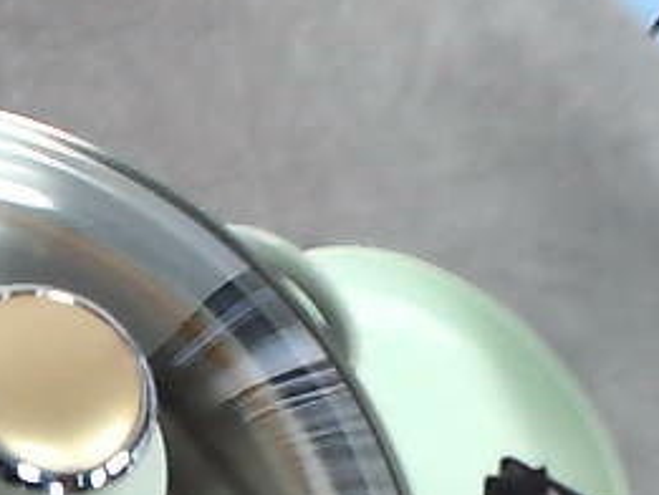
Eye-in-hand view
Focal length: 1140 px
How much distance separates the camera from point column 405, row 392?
about 53.7 cm

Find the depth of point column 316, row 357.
about 33.0 cm

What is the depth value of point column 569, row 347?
about 62.6 cm

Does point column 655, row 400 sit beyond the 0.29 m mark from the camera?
yes

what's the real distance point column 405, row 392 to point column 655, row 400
about 16.6 cm

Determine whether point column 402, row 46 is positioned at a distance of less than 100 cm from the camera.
yes

